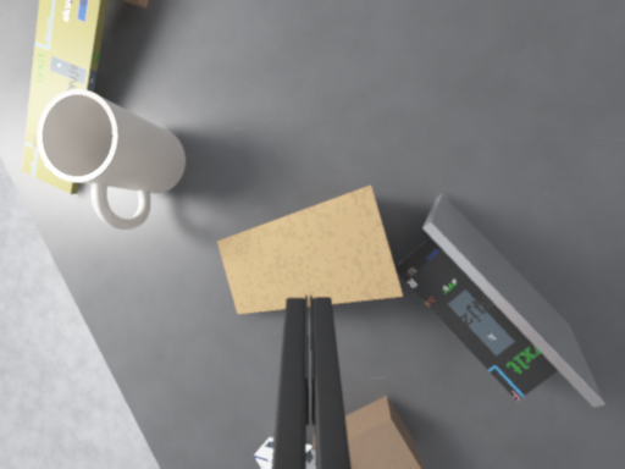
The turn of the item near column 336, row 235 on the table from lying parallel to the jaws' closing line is 15°.
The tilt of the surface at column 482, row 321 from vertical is 90°.
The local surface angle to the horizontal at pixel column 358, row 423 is 90°.
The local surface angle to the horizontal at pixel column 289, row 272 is 27°.
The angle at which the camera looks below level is 81°.
